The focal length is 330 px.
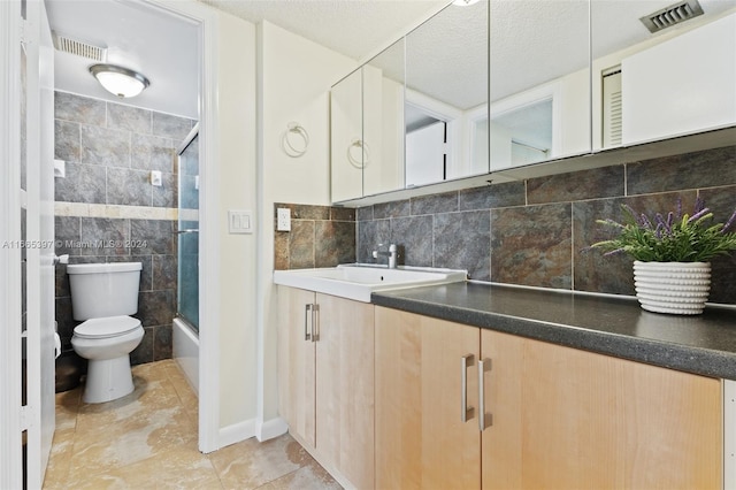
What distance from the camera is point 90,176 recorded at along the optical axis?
259 centimetres

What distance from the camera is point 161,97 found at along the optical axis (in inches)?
104

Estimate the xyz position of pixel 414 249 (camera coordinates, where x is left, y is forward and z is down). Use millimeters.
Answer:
(-252, 1807, 22)

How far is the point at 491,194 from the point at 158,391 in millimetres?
2457

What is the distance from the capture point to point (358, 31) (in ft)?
6.02

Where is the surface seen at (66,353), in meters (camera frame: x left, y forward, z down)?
(2.16, 2.39, 0.78)

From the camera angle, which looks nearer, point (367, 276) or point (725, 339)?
point (725, 339)

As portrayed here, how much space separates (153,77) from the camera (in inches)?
92.3

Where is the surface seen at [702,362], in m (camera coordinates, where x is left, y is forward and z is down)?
(-0.53, 0.53, 0.19)

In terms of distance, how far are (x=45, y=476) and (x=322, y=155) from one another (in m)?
1.96

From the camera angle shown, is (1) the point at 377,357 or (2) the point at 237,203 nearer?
(1) the point at 377,357

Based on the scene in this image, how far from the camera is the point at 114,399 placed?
2150 mm

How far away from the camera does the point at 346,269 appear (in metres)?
2.00

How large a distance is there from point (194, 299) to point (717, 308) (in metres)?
2.50

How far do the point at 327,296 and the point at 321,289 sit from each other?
0.15 ft

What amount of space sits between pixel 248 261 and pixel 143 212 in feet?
5.39

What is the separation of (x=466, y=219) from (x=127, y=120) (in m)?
2.86

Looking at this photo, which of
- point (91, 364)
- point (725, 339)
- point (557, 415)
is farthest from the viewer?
point (91, 364)

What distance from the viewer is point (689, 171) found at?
0.98 meters

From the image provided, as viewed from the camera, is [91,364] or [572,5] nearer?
[572,5]

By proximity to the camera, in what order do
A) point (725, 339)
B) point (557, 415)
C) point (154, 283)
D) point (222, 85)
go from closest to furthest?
1. point (725, 339)
2. point (557, 415)
3. point (222, 85)
4. point (154, 283)

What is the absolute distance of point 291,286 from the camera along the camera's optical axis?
164 cm

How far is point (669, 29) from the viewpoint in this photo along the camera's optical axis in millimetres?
915
